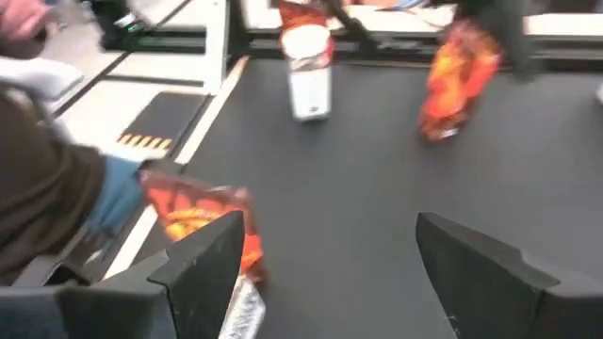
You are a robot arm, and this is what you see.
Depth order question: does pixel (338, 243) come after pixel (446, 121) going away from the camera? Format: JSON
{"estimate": false}
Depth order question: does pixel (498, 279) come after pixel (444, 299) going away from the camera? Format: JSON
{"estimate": false}
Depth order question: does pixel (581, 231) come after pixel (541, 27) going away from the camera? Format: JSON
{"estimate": false}
